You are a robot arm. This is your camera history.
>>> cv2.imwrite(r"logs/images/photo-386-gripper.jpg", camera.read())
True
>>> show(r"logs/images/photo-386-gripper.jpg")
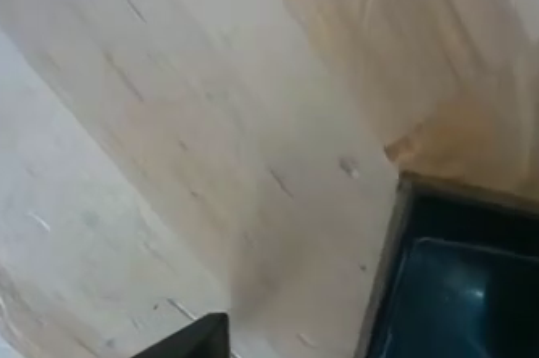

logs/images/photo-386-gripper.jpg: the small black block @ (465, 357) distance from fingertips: 0.018 m.
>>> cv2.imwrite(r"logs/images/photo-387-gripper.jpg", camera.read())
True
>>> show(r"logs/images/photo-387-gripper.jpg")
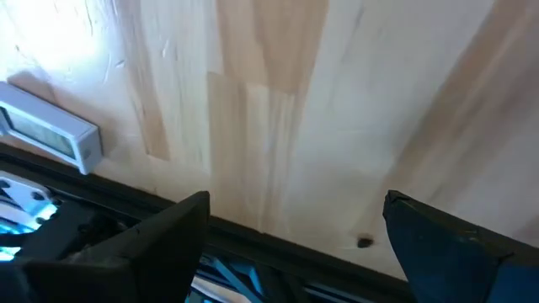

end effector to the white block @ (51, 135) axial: 0.062 m.
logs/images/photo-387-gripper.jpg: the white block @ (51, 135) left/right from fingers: Left 0.145 m.
